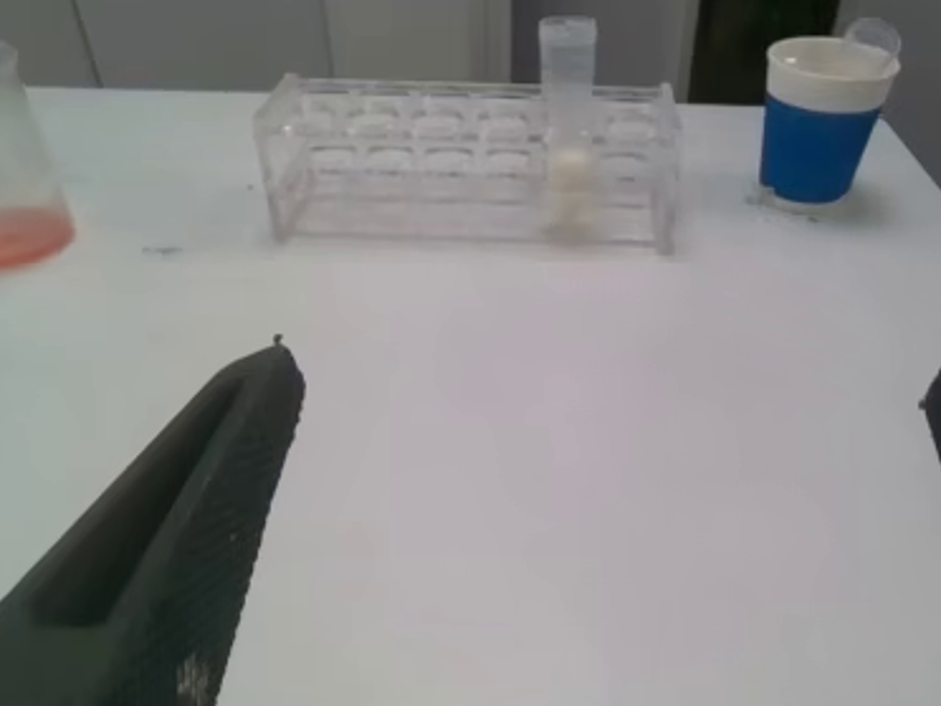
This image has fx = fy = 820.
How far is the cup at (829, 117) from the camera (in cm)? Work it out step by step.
True size ~ 10.1 cm
Edges: (824, 203), (834, 39)
Size in the image = sqrt((834 - 824)**2 + (203 - 39)**2) = 164 px
Depth = focal length * true size / size in the image = 820 * 10.1 / 164 = 50.5 cm
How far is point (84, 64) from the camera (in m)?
1.366
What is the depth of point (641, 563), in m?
0.312
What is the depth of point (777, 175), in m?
0.526
